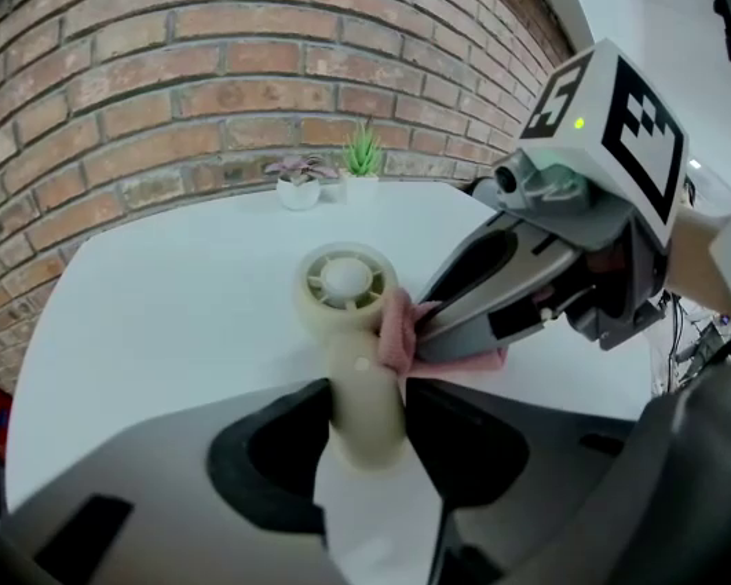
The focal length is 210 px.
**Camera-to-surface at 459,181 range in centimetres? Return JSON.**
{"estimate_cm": 53.2}

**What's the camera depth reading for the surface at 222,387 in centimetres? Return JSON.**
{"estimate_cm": 11.2}

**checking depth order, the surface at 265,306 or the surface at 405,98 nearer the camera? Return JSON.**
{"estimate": "surface at 265,306"}

